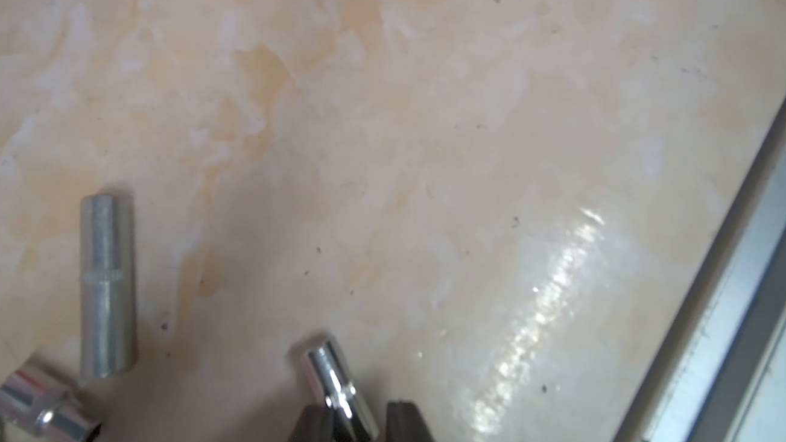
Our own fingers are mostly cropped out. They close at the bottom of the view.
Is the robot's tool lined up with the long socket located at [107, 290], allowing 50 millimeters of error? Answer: no
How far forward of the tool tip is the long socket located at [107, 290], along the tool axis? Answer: roughly 0.9 inches
